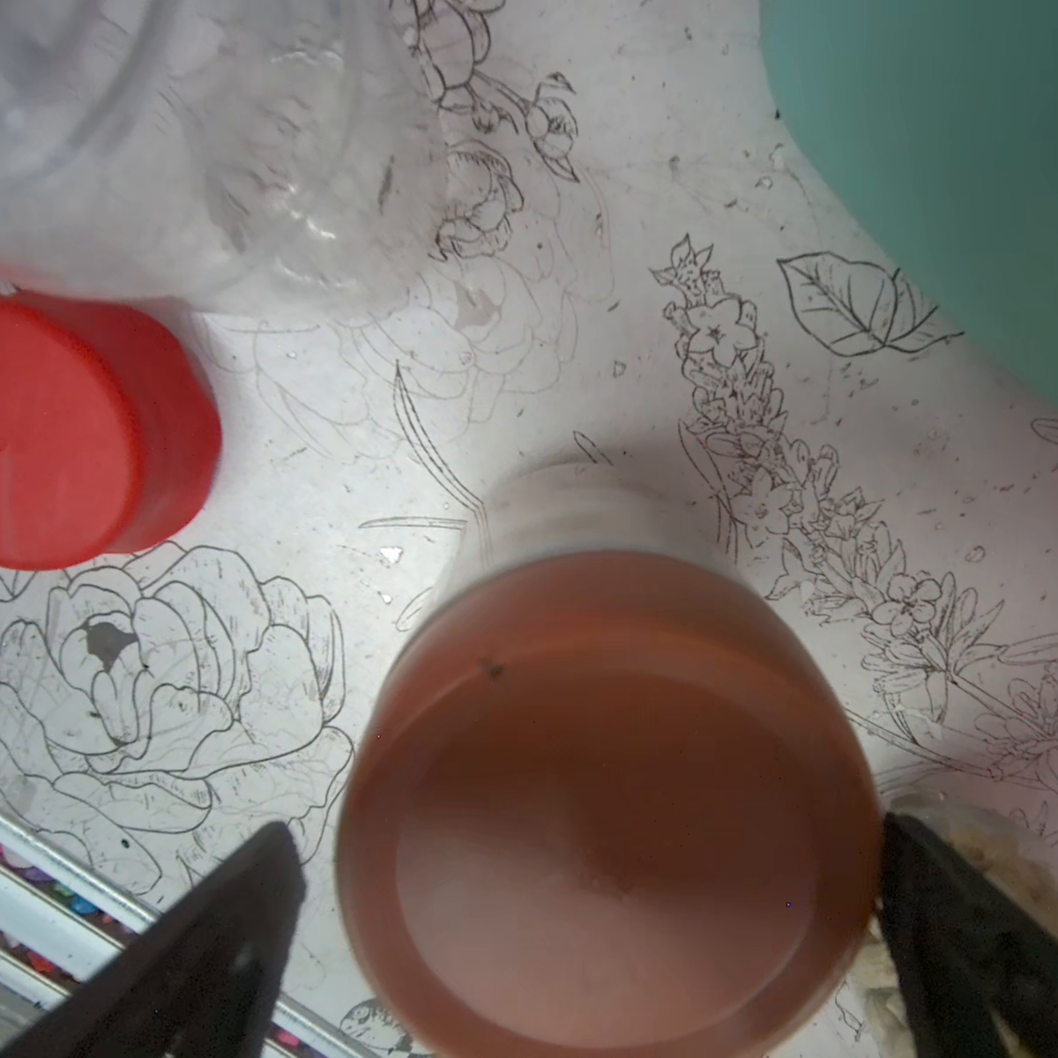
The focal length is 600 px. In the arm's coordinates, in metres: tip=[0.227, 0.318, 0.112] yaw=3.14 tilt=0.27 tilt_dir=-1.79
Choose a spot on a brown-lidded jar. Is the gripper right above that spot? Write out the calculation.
Brown-lidded jar: at (608, 808)
Where the gripper would land: (591, 858)
Offset right in the picture ≈ 0.002 m
Offset up in the picture ≈ 0.014 m
Picture right, in the arm's axes = (cos(yaw), sin(yaw)) = (cos(3.14), sin(3.14)) = (-1.000, 0.002)
Picture up, in the arm's axes = (-sin(yaw), cos(yaw)) = (-0.002, -1.000)
Move = offset right × picture right + offset up × picture up = 0.002 × (-1.000, 0.002) + 0.014 × (-0.002, -1.000) = (-0.002, -0.014) m
New position = tip + move = (0.227, 0.318) + (-0.002, -0.014) = (0.225, 0.304) m
Distance to move = √((-0.002)² + (-0.014)²) = 0.014 m
Lined up (within 0.02 m)? 0.014 < 0.02, so yes
